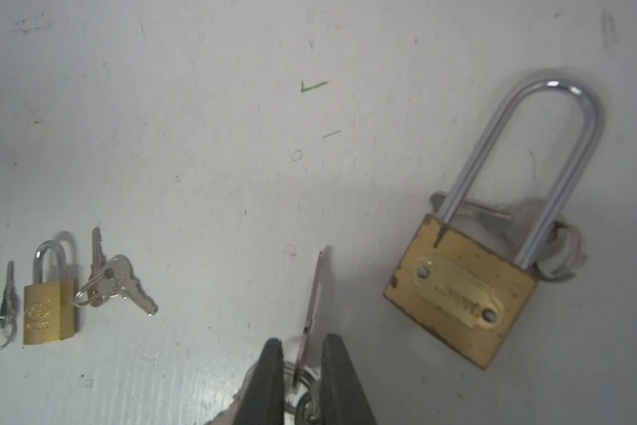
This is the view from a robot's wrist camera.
Drawing a vertical line through the silver key at x=312, y=301, how many of the worn brass padlock at x=461, y=301 and the silver key at x=312, y=301 lie strictly to its left in the picture: one or none? none
Numbering them 1 and 2 from the left in this photo, which gets number 1, the silver key at x=312, y=301 or the worn brass padlock at x=461, y=301? the silver key
